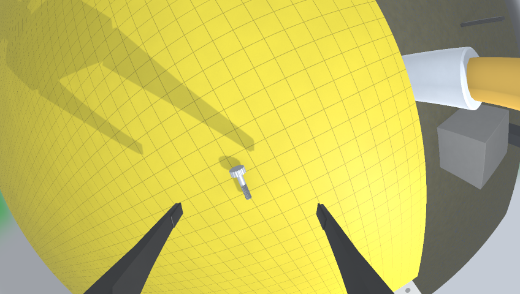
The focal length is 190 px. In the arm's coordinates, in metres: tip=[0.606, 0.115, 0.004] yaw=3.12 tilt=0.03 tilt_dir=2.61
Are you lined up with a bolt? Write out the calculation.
Bolt: at (238, 174)
Where the gripper would land: (249, 180)
Error right in the picture ≈ -0.009 m
Error up in the picture ≈ 0.014 m
Picture right, in the arm's axes = (cos(yaw), sin(yaw)) = (cos(3.12), sin(3.12)) = (-1.000, 0.022)
Picture up, in the arm's axes = (-sin(yaw), cos(yaw)) = (-0.022, -1.000)
Move = error right · picture right + error up · picture up = -0.009 · (-1.000, 0.022) + 0.014 · (-0.022, -1.000) = (0.009, -0.014) m
Target = tip + move = (0.606, 0.115) + (0.009, -0.014) = (0.615, 0.101) m
Length of the move = √(0.009² + (-0.014)²) = 0.017 m
Lined up (within 0.02 m)? 0.017 < 0.02, so yes
